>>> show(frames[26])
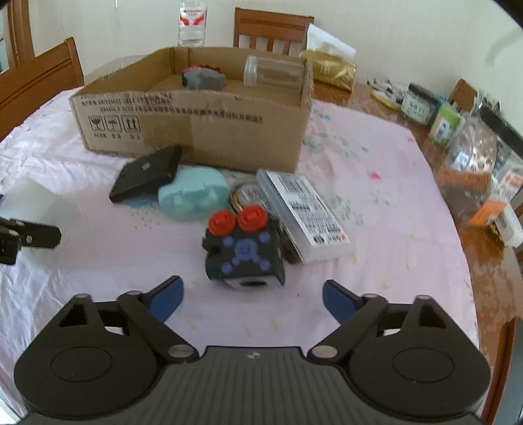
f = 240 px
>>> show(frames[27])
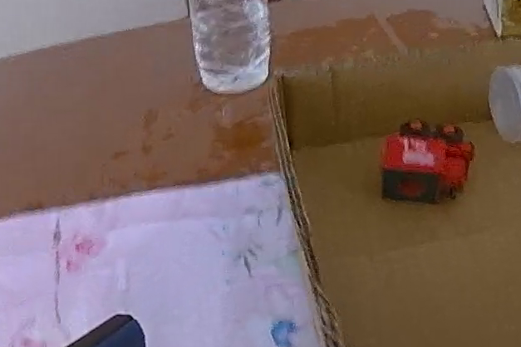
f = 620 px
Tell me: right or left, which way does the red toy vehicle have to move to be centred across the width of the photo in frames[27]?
Left.
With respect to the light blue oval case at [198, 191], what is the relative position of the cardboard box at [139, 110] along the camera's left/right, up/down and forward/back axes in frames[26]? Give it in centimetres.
6.3 cm left / 7.9 cm up / 0.4 cm forward.
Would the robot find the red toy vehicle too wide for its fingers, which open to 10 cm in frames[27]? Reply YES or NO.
NO.
